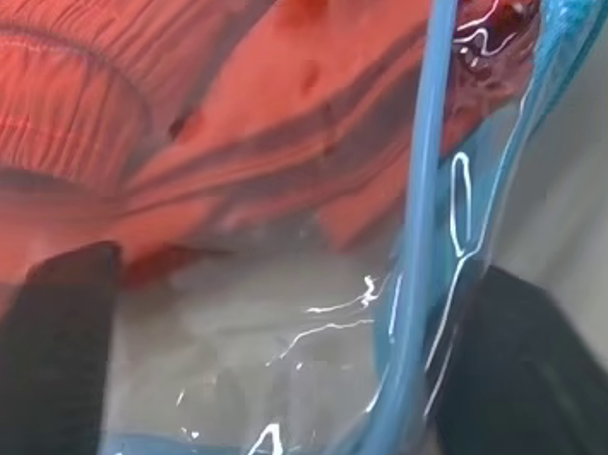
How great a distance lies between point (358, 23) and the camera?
10.0cm

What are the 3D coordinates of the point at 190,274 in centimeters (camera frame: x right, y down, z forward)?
(-2.0, 0.8, 11.9)

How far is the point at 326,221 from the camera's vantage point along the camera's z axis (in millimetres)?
109

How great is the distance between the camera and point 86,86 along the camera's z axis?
111 mm

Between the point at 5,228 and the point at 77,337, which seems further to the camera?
the point at 5,228

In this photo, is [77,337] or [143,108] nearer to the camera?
[77,337]

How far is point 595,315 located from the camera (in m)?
0.11

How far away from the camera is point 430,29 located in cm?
9.2

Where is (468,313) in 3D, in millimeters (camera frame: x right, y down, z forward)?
(19, 10, 83)

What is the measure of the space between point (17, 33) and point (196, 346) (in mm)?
65

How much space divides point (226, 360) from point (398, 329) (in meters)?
0.04

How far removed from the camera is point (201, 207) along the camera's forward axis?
0.361 feet

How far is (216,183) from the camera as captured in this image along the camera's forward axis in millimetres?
108

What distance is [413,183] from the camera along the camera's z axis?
0.09 meters

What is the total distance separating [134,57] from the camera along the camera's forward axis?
0.358 ft

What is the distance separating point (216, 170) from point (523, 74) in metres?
0.05

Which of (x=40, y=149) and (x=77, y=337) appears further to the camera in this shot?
(x=40, y=149)

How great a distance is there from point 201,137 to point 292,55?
0.063 feet

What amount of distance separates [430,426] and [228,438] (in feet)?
0.13

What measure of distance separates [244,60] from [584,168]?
0.185ft

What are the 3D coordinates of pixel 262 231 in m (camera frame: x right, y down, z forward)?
(-0.007, 0.001, 0.112)
